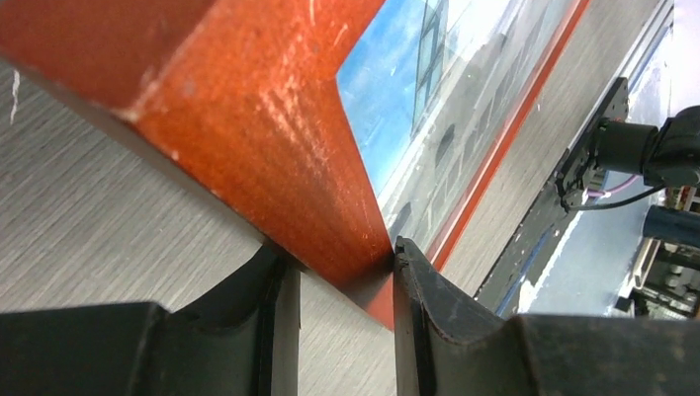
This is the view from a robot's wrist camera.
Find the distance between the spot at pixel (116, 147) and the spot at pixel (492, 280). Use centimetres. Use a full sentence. distance from the spot at pixel (116, 147) to the spot at pixel (492, 280) is roughly 38.8 cm
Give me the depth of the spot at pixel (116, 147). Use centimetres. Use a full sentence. Measured from the camera, the spot at pixel (116, 147) is 18.3 cm away.
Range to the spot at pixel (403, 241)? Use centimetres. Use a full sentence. The distance from the camera to the spot at pixel (403, 241) is 13.2 cm.
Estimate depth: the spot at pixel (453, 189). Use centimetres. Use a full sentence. The spot at pixel (453, 189) appears at a camera distance of 35.9 cm.
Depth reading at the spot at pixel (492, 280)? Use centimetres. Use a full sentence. The spot at pixel (492, 280) appears at a camera distance of 45.5 cm.
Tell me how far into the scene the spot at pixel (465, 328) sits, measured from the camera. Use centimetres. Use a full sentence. The spot at pixel (465, 328) appears at a camera distance of 6.9 cm.
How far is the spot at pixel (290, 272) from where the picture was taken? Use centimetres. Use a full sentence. The spot at pixel (290, 272) sits 11.0 cm from the camera.
